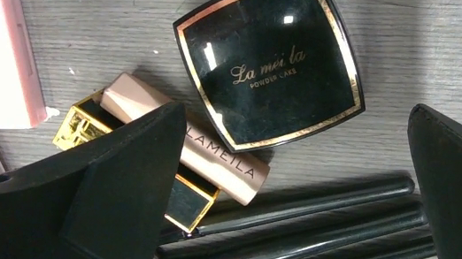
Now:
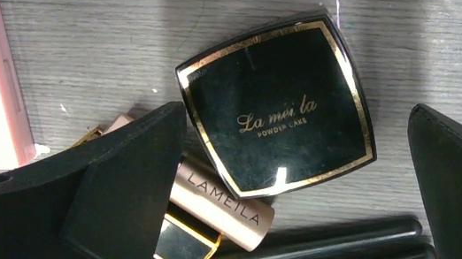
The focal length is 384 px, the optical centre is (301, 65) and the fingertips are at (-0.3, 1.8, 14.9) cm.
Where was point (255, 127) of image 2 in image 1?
[247, 79]
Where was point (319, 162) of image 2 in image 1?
[310, 113]
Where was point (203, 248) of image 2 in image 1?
[200, 201]
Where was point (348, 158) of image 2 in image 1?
[337, 109]
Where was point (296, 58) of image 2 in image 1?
[284, 10]
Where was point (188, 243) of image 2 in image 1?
[187, 196]
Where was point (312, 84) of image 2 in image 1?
[300, 34]
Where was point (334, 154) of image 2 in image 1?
[323, 104]
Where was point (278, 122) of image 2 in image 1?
[269, 73]
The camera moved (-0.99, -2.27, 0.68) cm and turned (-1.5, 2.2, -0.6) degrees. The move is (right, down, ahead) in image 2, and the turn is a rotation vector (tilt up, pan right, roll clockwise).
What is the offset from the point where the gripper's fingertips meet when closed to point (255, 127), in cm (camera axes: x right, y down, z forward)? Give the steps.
Same point in image 1: (247, 79)
Lens distortion: small
Without the rotation = (247, 79) rotated by (1.5, -2.2, 0.6) degrees = (232, 68)
Shift in y = 68 - 127 = -59 px
Pixels from centre = 68 - 65 = 3 px
Depth = (focal length × move down - pixels from centre × move ahead) / shift = (384 × (-2.27) - 3 × 0.68) / (-59) = (-871.68 - 2.04) / (-59) = -873.72 / (-59) = 14.8 cm
Right of the camera = (x - centre x) × depth / focal length = (255 - 301) × 14.8 / 384 = -1.8 cm
Down from the camera = (y - centre y) × depth / focal length = (127 - 65) × 14.8 / 384 = 2.4 cm
Offset = (right, down, depth) - fingertips = (-1.8, 2.4, 14.8) - (-0.3, 1.8, 14.9) = (-1.5, 0.6, -0.1) cm
Is that point where the fingertips would close? yes
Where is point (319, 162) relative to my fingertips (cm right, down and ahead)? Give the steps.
Same point in image 1: (310, 113)
Lens distortion: small
Without the rotation = (310, 113) rotated by (1.5, -2.2, 0.6) degrees = (295, 103)
Shift in y = 103 - 162 = -59 px
Pixels from centre = 103 - 65 = 38 px
Depth = (focal length × move down - pixels from centre × move ahead) / shift = (384 × (-2.27) - 38 × 0.68) / (-59) = (-871.68 - 25.84) / (-59) = -897.52 / (-59) = 15.2 cm
Right of the camera = (x - centre x) × depth / focal length = (319 - 301) × 15.2 / 384 = 0.7 cm
Down from the camera = (y - centre y) × depth / focal length = (162 - 65) × 15.2 / 384 = 3.8 cm
Offset = (right, down, depth) - fingertips = (0.7, 3.8, 15.2) - (-0.3, 1.8, 14.9) = (1.0, 2.0, 0.3) cm
Is that point where the fingertips would close? maybe
